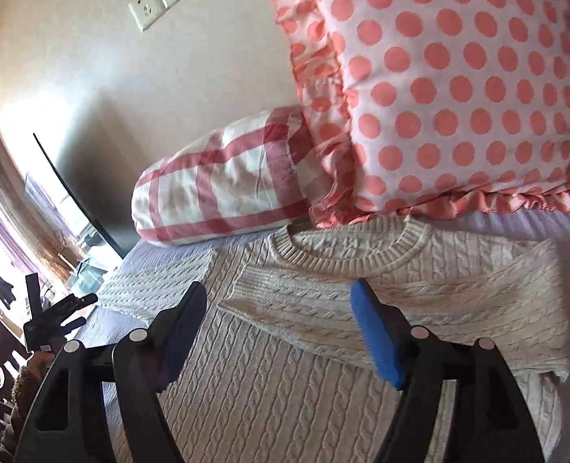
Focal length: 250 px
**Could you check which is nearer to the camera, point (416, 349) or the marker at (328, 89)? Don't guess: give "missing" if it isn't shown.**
missing

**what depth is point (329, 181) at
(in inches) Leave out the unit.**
12.4

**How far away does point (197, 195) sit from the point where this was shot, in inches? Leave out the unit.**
14.6

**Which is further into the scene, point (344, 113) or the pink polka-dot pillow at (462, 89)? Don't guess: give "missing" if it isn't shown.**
point (344, 113)

